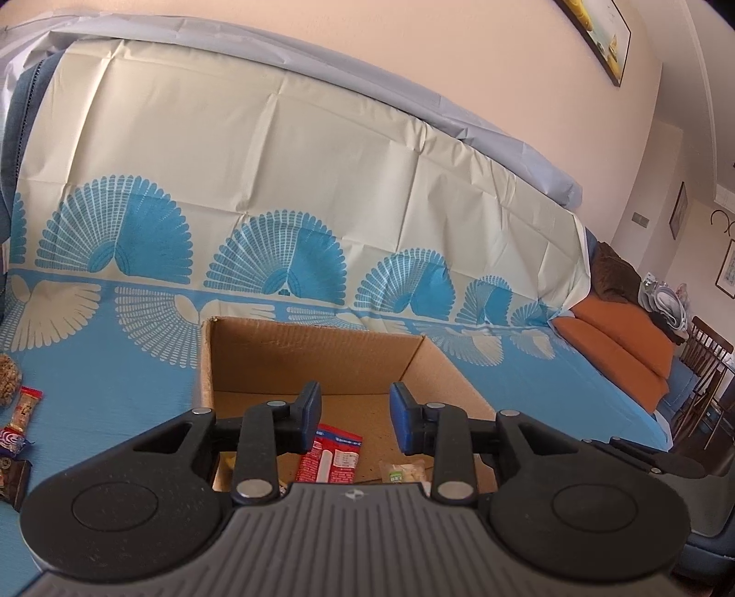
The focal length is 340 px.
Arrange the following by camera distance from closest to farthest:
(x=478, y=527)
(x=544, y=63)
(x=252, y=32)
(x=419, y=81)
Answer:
(x=478, y=527)
(x=252, y=32)
(x=419, y=81)
(x=544, y=63)

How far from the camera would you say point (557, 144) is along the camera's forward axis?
1.040 m

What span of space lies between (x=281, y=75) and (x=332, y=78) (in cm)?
9.8

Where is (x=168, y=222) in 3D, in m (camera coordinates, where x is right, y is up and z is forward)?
(-0.295, 0.134, 0.465)

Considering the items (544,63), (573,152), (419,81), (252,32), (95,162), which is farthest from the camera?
(573,152)

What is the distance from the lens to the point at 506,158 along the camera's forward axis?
837mm

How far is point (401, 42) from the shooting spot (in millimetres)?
654

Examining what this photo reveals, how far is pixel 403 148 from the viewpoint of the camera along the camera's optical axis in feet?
2.109

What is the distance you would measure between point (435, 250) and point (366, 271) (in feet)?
0.577

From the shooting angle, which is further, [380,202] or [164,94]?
[380,202]

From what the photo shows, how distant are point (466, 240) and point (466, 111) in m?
0.378

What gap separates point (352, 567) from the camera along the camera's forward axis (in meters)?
0.041

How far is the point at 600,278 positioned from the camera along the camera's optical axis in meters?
1.129

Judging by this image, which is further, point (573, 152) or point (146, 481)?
point (573, 152)

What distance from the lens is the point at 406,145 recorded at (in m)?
0.644

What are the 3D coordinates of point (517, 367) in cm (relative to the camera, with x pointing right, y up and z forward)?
(39.6, -14.8, 77.2)

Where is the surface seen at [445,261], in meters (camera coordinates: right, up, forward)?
(0.207, 0.109, 0.782)

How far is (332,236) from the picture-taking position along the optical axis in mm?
636

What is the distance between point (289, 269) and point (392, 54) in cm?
59.0

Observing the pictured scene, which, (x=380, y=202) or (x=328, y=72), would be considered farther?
(x=380, y=202)

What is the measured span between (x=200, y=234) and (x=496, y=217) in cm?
71.5

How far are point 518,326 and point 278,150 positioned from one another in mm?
884

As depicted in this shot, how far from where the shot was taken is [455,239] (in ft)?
2.564
